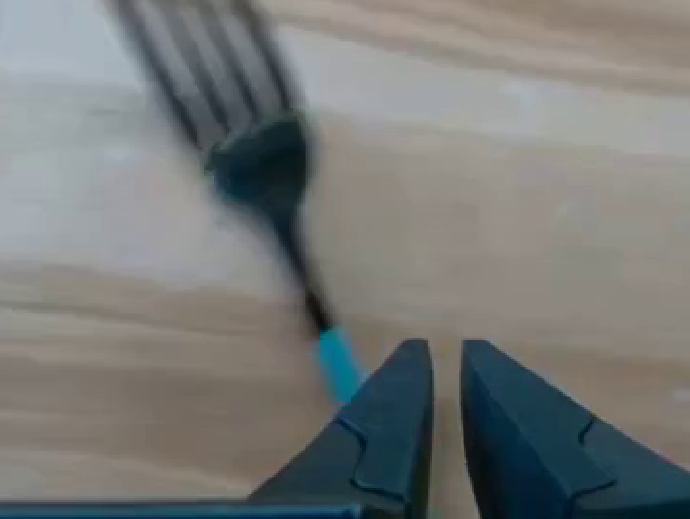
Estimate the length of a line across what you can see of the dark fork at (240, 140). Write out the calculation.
Actual span ≈ 2.1 cm
Edge pixels: (204, 160), (299, 109)
Apparent span = √((299 - 204)² + (160 - 109)²) = 108 px
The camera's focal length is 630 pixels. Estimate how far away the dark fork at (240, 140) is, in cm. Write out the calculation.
Depth = focal length × actual span / apparent span = 630 × 2.1 / 108 = 12.2 cm
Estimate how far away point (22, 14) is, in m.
0.12
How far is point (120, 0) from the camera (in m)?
0.12
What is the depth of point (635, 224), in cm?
12.1
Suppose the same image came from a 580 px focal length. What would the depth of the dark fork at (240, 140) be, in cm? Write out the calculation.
Depth = focal length × actual span / apparent span = 580 × 2.1 / 108 = 11.3 cm
